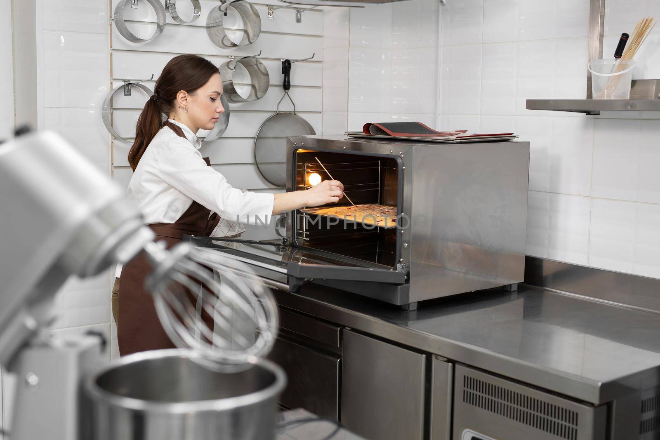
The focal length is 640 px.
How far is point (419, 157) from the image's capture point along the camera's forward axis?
5.64 feet

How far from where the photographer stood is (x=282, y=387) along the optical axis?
667 millimetres

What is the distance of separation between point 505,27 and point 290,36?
0.89 m

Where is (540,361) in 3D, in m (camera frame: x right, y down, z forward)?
(0.47, 0.32, 1.44)

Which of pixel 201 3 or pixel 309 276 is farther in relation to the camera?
pixel 201 3

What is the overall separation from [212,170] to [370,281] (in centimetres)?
58

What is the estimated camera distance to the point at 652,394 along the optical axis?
1.48m

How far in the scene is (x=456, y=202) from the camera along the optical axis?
1815mm

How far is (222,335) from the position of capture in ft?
8.66

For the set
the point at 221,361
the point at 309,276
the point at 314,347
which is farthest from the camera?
the point at 314,347

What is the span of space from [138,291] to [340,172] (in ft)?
2.50

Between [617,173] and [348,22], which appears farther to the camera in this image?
[348,22]

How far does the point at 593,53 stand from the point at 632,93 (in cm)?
17

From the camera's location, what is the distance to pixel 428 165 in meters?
1.75

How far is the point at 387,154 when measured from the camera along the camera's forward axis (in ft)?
5.78

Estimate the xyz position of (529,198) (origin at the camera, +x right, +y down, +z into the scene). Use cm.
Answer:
(70, -8, 225)

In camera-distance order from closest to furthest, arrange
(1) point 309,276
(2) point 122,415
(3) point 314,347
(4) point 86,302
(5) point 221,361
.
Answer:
1. (2) point 122,415
2. (5) point 221,361
3. (1) point 309,276
4. (3) point 314,347
5. (4) point 86,302

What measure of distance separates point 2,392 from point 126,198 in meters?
2.02

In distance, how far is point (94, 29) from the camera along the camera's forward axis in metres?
2.26

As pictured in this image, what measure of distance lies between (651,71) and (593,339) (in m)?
0.81

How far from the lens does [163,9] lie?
2.28 metres

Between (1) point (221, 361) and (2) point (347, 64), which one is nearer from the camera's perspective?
(1) point (221, 361)

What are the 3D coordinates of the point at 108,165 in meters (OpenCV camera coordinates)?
(-0.81, -0.20, 2.36)
